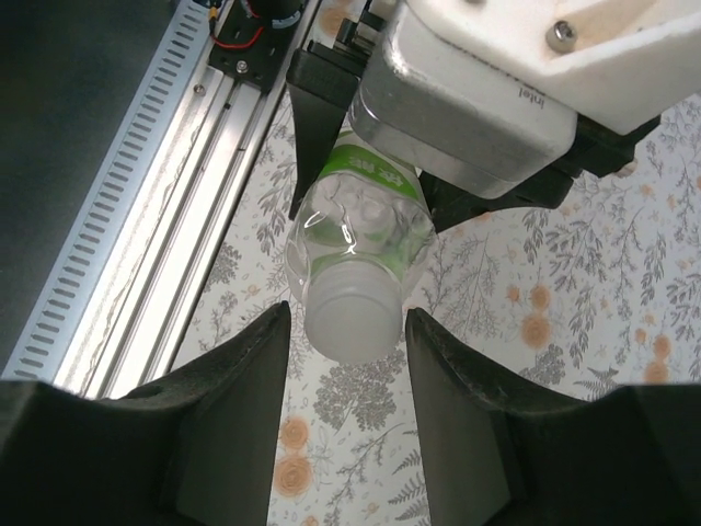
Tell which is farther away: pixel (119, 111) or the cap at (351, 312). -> Pixel (119, 111).
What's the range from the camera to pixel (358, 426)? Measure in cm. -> 45.7 cm.
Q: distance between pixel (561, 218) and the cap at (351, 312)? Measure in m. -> 0.502 m.
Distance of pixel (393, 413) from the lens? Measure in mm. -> 468 mm.
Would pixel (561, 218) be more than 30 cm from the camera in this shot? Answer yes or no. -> Yes.
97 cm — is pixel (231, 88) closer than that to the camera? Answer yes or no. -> Yes.
